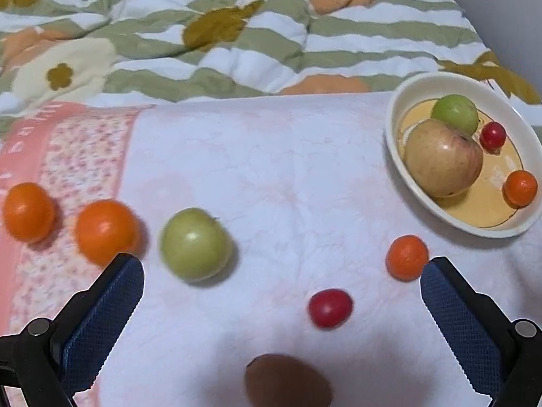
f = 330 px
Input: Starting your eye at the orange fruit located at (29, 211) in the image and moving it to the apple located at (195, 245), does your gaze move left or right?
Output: right
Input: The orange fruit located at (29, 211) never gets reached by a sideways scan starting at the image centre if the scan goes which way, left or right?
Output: right
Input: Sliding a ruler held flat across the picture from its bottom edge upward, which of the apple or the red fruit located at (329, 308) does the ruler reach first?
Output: the red fruit
